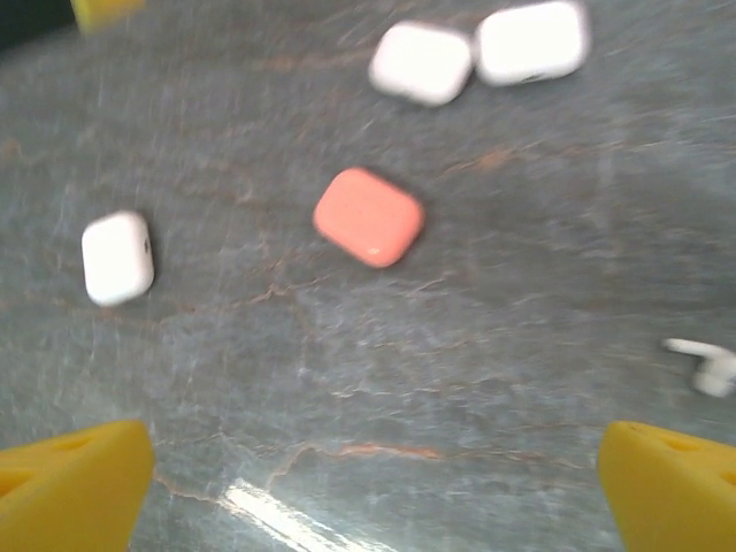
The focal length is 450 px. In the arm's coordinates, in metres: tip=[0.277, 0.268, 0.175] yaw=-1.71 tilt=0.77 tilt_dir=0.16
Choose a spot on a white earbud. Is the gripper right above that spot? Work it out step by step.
White earbud: pixel (707, 368)
Spot straight below the gripper: (454, 415)
Error right in the picture ≈ 0.119 m
Error up in the picture ≈ 0.021 m
Picture right, in the arm's axes = (cos(yaw), sin(yaw)) = (cos(-1.71), sin(-1.71)) = (-0.139, -0.990)
Picture up, in the arm's axes = (-sin(yaw), cos(yaw)) = (0.990, -0.139)
Move = error right × picture right + error up × picture up = 0.119 × (-0.139, -0.990) + 0.021 × (0.990, -0.139) = (0.004, -0.121) m
Goal = tip + move = (0.277, 0.268) + (0.004, -0.121) = (0.281, 0.147) m
Distance to move = √(0.004² + (-0.121)²) = 0.121 m
Lined up (within 0.02 m)? 0.121 ≥ 0.02, so no
